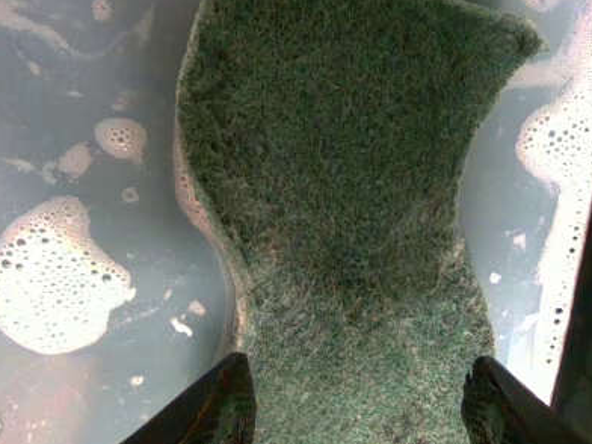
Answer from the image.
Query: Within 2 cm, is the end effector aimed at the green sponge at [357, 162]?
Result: nope
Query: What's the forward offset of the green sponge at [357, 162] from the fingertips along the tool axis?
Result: Close to 0.026 m.
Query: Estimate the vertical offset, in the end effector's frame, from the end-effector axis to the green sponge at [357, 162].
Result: Move the gripper 0.035 m up.
